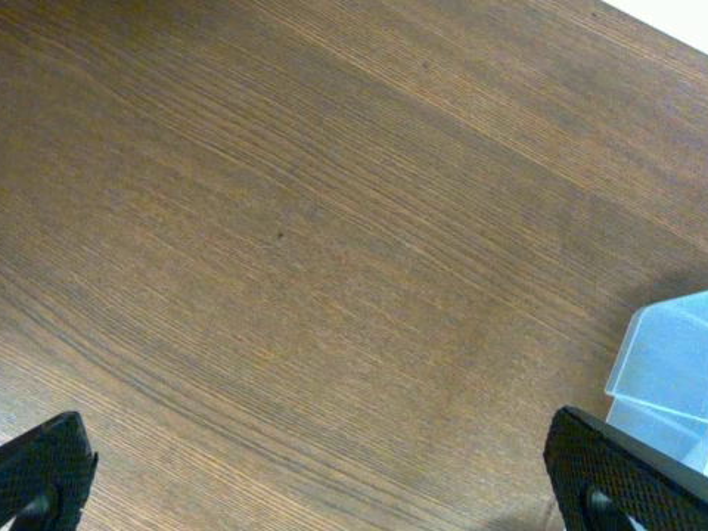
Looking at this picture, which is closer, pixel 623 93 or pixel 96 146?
pixel 96 146

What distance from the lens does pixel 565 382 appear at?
332mm

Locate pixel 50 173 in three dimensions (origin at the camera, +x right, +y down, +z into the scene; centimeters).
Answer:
(-20.6, -6.3, 31.2)

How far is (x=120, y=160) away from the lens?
31.9cm

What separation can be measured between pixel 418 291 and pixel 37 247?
0.840 feet

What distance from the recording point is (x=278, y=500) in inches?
11.69

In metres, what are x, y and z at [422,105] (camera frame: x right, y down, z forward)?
(0.049, -0.116, 0.352)

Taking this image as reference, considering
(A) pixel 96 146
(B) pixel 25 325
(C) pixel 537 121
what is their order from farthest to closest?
(C) pixel 537 121, (A) pixel 96 146, (B) pixel 25 325

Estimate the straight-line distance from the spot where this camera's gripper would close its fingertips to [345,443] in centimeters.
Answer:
22.7

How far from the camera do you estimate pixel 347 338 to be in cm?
31.9

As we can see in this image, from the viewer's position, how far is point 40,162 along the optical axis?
312 millimetres

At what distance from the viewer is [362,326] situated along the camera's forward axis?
321 millimetres

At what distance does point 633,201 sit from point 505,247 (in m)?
0.105

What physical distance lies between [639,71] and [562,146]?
0.301 ft

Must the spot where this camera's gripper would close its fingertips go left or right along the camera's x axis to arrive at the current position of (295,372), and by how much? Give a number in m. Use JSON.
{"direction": "left", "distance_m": 0.032}

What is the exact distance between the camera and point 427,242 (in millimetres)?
336

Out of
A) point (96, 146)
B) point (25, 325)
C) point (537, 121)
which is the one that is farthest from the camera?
point (537, 121)

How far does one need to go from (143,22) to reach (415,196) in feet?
0.765

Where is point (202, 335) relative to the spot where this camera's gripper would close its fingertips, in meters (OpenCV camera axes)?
(-0.092, 0.012, 0.213)

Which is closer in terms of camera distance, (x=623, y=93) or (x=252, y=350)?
(x=252, y=350)

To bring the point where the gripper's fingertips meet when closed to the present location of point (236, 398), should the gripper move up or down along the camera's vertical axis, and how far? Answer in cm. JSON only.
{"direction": "down", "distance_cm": 5.2}

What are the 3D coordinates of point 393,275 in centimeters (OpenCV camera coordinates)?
(2.6, 0.7, 32.9)

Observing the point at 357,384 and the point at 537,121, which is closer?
the point at 357,384

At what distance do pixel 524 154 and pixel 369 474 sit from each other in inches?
9.75

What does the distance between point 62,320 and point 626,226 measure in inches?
15.53

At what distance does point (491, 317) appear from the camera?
0.333 metres

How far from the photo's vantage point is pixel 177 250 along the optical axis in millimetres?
314
